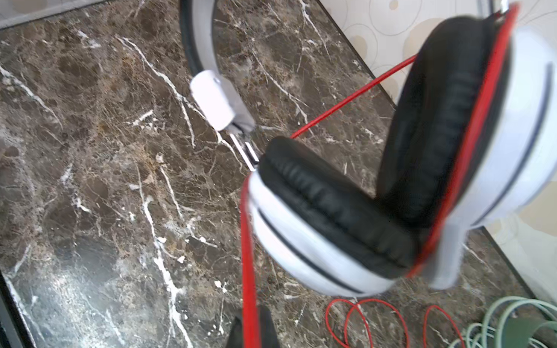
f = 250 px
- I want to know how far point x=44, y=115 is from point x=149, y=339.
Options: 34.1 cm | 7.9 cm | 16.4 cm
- 34.1 cm
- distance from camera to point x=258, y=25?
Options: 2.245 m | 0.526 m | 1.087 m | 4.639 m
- 0.526 m
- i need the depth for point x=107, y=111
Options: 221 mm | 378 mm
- 378 mm
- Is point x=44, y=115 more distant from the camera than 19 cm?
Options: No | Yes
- Yes
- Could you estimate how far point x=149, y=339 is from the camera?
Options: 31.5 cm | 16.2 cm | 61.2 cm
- 31.5 cm
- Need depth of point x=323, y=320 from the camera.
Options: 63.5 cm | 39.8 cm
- 39.8 cm
